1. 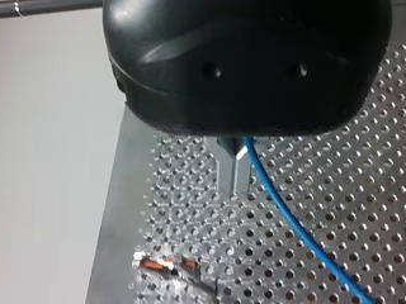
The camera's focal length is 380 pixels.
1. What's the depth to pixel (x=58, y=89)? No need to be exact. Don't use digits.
One hundred fifty-seven centimetres.
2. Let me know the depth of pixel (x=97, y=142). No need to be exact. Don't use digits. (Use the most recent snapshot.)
One hundred forty-three centimetres.
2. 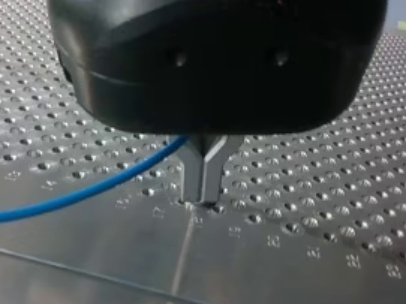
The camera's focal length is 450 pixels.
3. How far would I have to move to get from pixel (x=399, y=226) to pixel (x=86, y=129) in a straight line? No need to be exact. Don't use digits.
Twenty centimetres.
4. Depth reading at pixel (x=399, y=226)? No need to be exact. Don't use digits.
Twenty-seven centimetres.
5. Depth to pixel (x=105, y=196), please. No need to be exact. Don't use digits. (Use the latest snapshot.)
Twenty-four centimetres.
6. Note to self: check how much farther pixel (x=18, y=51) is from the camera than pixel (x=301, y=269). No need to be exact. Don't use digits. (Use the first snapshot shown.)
One hundred thirty-two centimetres.
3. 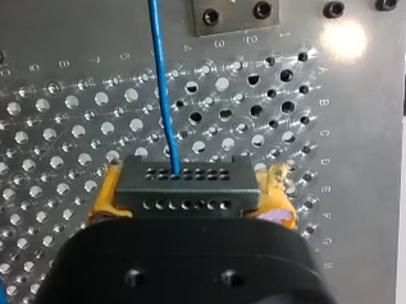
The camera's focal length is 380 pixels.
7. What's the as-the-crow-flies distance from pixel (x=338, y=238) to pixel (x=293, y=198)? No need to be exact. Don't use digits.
Five centimetres.
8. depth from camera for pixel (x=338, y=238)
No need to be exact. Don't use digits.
Twenty-eight centimetres.
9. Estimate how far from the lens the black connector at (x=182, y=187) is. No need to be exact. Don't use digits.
Twelve centimetres.
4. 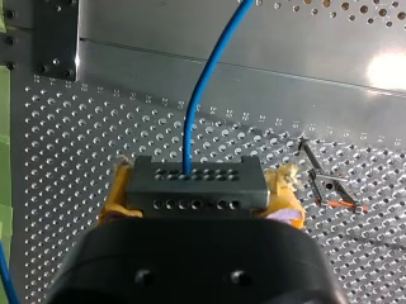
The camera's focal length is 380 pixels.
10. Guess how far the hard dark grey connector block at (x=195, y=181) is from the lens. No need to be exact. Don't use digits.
Twelve centimetres.
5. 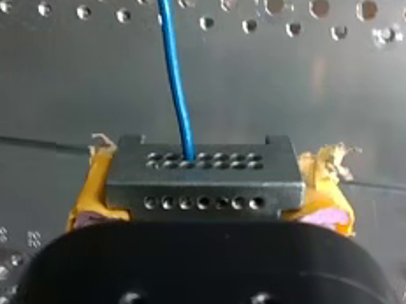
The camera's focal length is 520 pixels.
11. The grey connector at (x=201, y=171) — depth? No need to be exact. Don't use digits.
Twelve centimetres.
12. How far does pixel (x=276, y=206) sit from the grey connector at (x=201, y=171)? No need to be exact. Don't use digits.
Two centimetres.
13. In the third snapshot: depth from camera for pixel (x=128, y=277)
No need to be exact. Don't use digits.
Seven centimetres.
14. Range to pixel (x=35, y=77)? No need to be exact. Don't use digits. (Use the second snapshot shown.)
Thirty-five centimetres.
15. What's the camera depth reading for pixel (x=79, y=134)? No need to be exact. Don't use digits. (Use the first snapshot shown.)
One hundred forty-six centimetres.
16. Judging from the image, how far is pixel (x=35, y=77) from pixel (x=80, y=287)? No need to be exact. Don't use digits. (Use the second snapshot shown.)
Twenty-two centimetres.
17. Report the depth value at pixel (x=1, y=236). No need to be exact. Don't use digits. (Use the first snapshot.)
One hundred thirty-five centimetres.
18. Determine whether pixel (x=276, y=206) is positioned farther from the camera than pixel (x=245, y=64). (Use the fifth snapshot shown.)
No.
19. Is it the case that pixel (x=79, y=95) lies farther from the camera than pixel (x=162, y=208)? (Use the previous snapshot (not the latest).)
Yes.
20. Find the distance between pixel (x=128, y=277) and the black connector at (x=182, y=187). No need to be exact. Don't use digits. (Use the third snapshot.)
Five centimetres.
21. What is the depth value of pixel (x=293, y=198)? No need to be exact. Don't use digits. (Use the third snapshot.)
Twenty-seven centimetres.
